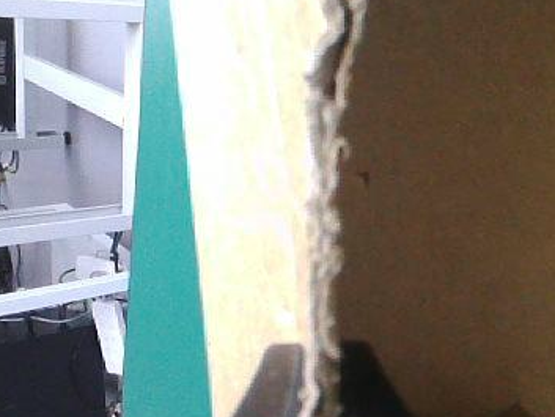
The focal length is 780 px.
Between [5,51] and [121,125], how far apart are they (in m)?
1.21

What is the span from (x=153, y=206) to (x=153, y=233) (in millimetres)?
22

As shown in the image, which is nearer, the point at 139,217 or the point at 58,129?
the point at 139,217

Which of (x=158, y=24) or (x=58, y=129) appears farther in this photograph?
(x=58, y=129)

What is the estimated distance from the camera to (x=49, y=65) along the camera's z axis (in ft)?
11.01

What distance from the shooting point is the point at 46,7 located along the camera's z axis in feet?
7.54

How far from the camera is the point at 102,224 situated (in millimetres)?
2709

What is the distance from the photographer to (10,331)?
2.79m

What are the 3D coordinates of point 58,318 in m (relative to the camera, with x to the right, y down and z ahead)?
(-0.801, 0.405, 2.919)

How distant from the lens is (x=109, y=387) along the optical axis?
290.0 centimetres

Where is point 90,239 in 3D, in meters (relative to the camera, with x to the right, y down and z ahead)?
(-0.723, 0.121, 3.059)

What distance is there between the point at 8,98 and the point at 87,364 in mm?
1460

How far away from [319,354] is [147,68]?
1.714 ft

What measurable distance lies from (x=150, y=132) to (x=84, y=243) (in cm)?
261.4

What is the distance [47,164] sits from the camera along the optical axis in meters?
3.82

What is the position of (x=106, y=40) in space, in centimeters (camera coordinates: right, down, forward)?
(-65.1, -64.3, 299.4)

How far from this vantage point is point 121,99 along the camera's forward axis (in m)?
2.73

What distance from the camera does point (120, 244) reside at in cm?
288.2

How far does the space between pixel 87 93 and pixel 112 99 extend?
0.24 meters

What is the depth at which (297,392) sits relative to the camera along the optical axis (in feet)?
0.33
